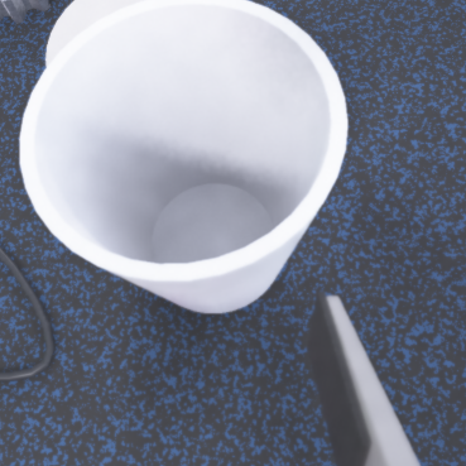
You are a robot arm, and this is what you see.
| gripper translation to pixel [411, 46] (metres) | right: 0.09, then up: 0.01, then forward: 0.13 |
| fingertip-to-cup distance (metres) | 0.08 |
